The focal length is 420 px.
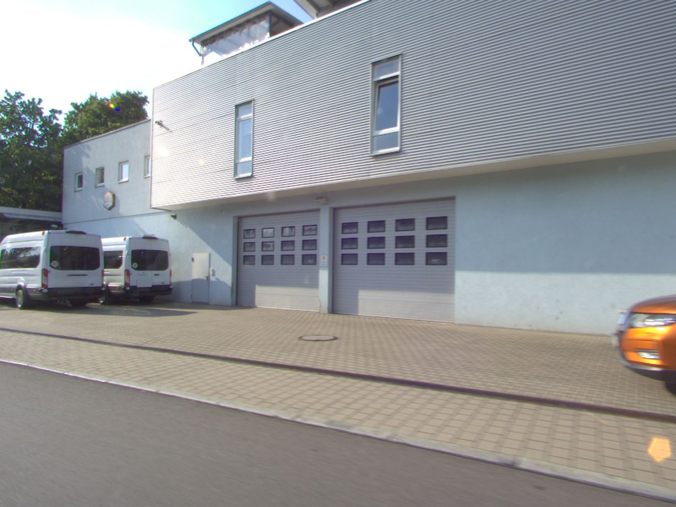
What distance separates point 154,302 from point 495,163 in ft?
47.4

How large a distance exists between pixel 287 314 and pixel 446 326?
5263 millimetres

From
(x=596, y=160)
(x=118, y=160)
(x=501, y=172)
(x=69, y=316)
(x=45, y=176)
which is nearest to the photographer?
(x=596, y=160)

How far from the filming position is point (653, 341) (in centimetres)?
422

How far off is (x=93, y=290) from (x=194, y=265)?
12.8 feet

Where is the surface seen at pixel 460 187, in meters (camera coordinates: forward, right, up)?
(11.43, 3.42, 1.78)

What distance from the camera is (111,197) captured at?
2260 cm

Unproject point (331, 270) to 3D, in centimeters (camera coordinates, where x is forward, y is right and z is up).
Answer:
(1418, -20, -55)

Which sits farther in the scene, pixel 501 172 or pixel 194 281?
pixel 194 281

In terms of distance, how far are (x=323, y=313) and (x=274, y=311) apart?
6.04 ft

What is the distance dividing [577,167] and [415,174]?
4052mm

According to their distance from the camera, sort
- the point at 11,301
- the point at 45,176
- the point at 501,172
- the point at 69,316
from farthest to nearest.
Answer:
the point at 45,176, the point at 11,301, the point at 69,316, the point at 501,172

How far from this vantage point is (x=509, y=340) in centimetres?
849

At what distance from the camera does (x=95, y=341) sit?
27.8ft

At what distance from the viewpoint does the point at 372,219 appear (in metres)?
13.5

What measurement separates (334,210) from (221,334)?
6.58 meters

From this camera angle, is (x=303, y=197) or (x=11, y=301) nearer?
(x=303, y=197)

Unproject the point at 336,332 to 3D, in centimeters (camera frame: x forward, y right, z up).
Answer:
(933, -2, -172)

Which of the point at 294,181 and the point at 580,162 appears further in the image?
the point at 294,181

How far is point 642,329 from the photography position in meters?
4.36

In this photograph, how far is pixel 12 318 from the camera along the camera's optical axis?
40.7ft

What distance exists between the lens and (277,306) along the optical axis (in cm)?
1574

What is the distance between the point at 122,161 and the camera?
73.8 feet
